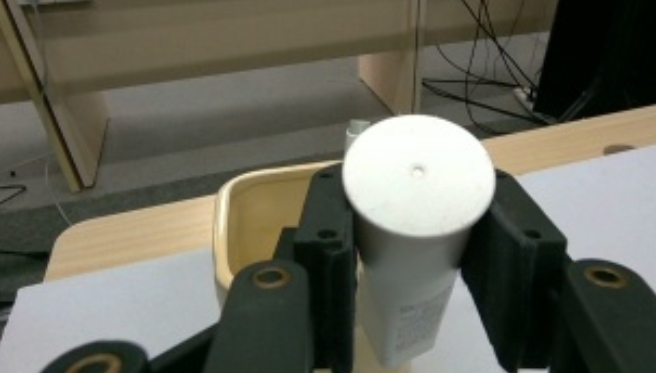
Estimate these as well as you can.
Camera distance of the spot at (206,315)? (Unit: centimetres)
31.6cm

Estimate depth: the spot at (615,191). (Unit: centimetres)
38.8cm

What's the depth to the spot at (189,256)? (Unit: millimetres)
363mm

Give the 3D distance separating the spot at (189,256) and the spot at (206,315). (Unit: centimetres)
6.2cm

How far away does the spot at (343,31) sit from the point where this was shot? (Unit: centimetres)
158.8cm

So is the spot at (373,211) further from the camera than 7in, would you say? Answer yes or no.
no

